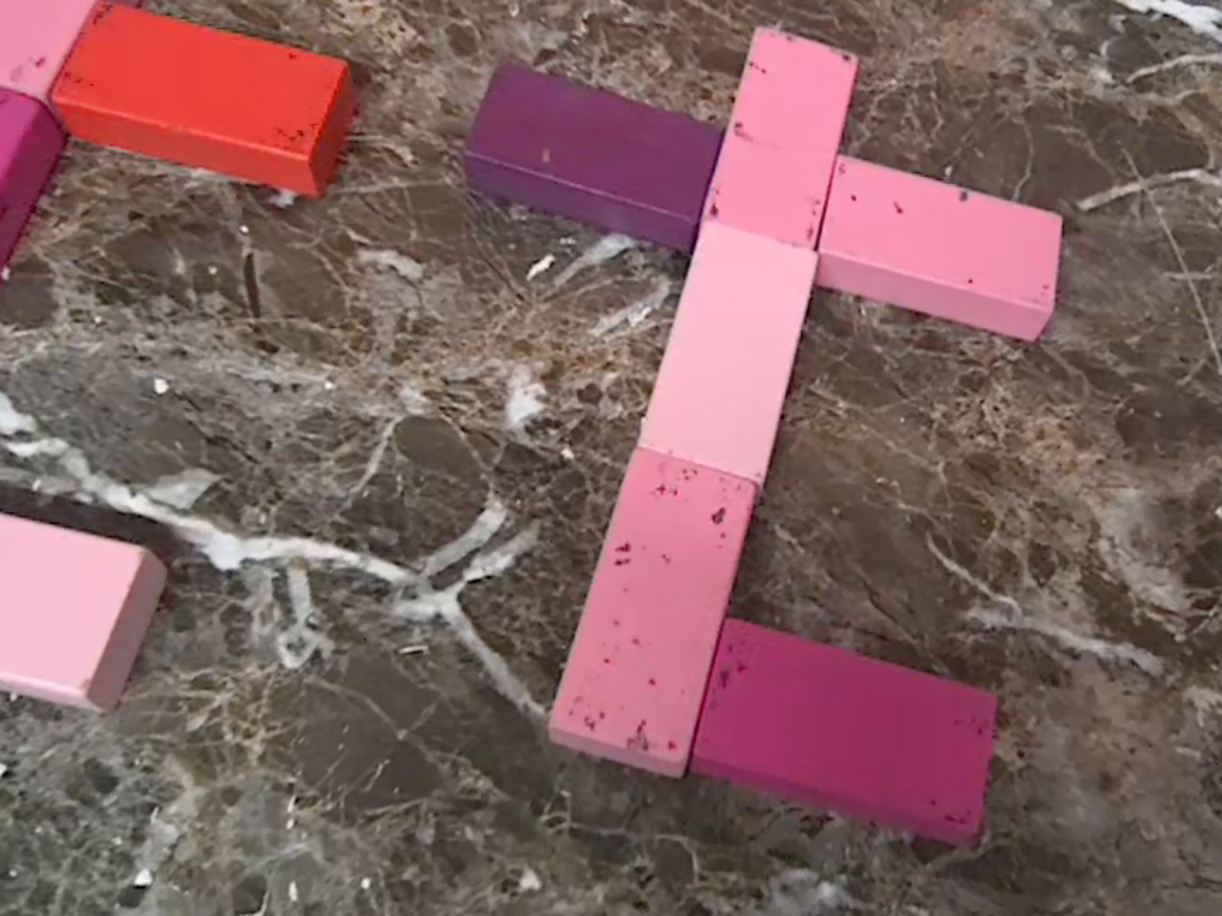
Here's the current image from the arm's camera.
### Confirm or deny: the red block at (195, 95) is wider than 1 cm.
Yes

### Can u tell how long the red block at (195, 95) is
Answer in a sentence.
Physically, the red block at (195, 95) is about 6.7 cm in length.

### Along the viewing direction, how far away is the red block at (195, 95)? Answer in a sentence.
The distance from the camera to the red block at (195, 95) comes out to 27.3 cm.

